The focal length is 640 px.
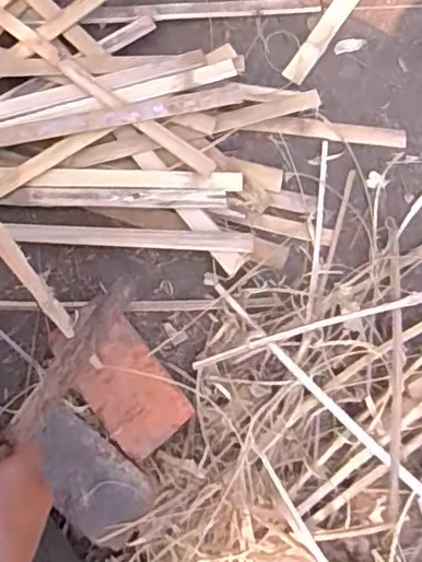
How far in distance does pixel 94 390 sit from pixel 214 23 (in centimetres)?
51.4

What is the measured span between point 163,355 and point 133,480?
0.142m

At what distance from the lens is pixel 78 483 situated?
721 mm

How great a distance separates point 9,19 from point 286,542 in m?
0.710

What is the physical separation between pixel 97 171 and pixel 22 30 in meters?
0.220

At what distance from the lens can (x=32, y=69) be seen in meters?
0.795

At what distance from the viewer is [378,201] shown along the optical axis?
2.701 feet

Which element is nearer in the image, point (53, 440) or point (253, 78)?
point (53, 440)

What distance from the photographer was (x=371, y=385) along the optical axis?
2.465ft

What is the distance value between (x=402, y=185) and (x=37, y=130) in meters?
0.471

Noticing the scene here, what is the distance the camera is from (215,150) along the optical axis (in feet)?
2.637

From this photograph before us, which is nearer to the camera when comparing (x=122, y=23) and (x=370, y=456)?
(x=370, y=456)

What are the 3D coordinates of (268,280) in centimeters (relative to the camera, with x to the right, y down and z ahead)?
(7.0, -0.3, 79.2)

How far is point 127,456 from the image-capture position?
28.89 inches

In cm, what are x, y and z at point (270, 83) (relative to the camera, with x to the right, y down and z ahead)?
(8.3, -27.1, 85.0)

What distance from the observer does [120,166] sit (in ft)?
2.623

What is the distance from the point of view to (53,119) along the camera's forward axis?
772 millimetres

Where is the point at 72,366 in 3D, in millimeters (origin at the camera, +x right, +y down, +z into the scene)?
(-122, 73, 584)

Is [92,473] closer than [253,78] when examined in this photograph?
Yes

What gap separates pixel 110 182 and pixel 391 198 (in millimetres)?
362

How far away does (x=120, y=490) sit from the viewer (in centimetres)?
72.0
